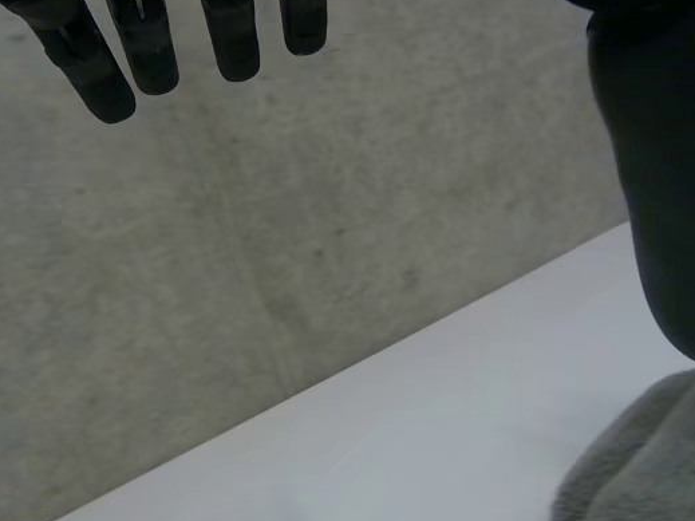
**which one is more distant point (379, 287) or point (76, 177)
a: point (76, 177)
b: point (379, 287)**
b

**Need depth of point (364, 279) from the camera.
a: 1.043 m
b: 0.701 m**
b

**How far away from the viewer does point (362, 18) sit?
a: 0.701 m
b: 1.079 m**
a

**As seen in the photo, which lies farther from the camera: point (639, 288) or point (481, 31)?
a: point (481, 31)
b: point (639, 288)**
a

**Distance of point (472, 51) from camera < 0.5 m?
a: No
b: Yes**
a

